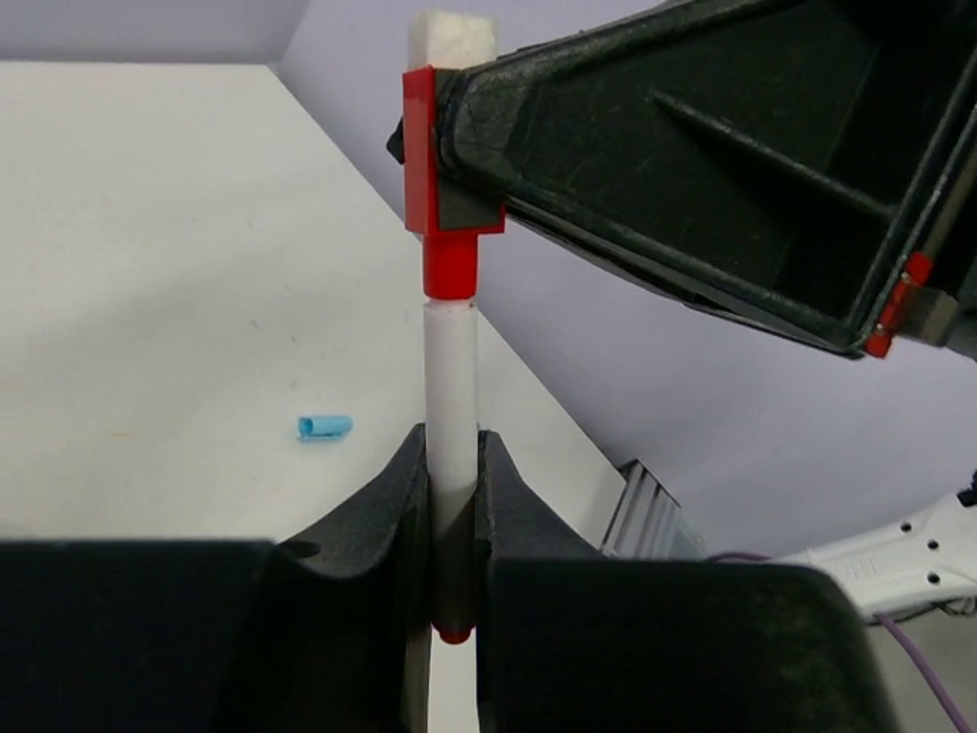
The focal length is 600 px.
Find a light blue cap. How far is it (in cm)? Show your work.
Position in the image: (313, 426)
Edge pixels: (298, 428), (351, 428)
Size in pixels = 351 − 298 = 53 px
True size ≈ 4.4 cm
Depth = focal length × true size ÷ size in pixels = 600 × 4.4 ÷ 53 = 49.8 cm
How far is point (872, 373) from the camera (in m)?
0.640
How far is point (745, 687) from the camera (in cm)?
3.0
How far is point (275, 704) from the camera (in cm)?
4.1
